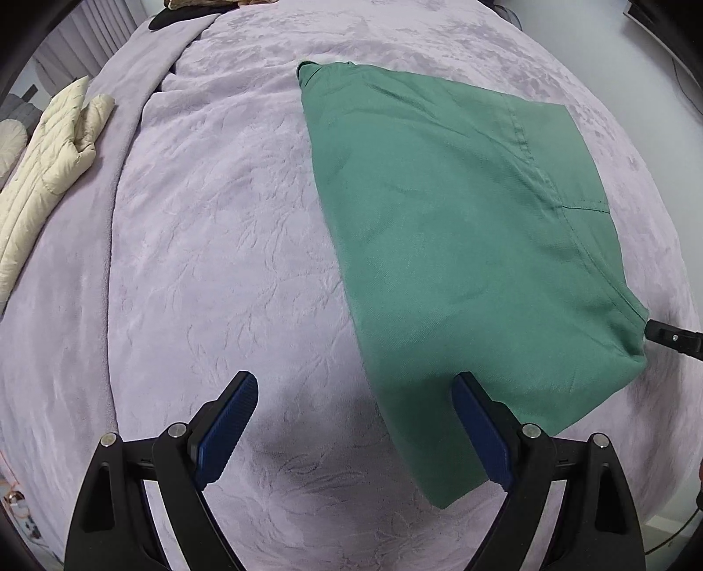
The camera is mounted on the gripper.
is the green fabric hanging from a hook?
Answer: no
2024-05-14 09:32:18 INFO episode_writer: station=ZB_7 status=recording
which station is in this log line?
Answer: ZB_7
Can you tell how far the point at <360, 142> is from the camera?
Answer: ~6 inches
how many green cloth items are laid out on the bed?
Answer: one
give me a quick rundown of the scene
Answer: A green piece of fabric with visible seams lies on a pale purple, textured bed cover. Black gripper fingers with dark blue pads reach in from the bottom, and a cream quilted item sits off to the left. Part of a grey curtain shows in the upper left corner.
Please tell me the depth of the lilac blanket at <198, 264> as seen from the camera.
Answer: ~7 inches
